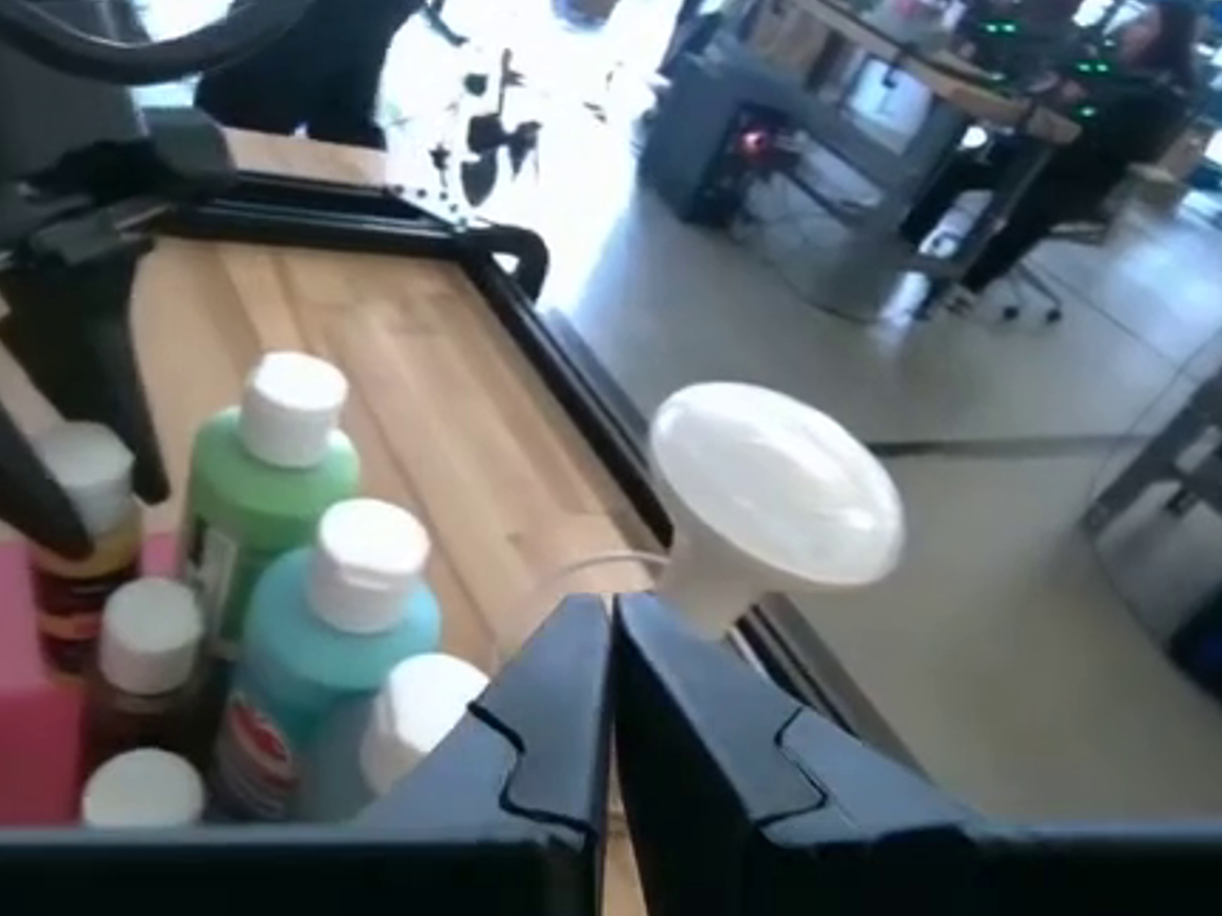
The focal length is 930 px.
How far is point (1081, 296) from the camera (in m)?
4.49
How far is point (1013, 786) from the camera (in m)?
1.81
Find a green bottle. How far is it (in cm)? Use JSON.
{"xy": [276, 466], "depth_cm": 26.2}
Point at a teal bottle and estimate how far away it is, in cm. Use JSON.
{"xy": [347, 616], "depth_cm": 22.3}
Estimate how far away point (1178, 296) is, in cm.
465.7
